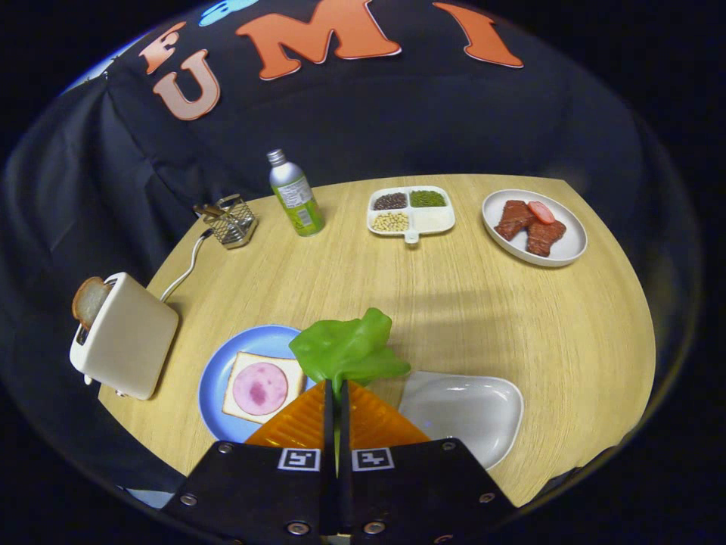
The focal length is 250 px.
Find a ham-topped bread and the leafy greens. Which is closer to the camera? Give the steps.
Ham-topped bread: pixel (260, 387), depth: about 26.0 cm
Leafy greens: pixel (349, 349), depth: about 15.5 cm
Depths: 15.5 < 26.0
Answer: leafy greens
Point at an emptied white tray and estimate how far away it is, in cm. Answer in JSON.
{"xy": [475, 413], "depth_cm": 18.9}
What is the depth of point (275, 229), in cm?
54.2
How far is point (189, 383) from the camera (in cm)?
32.1
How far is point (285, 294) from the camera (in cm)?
39.3
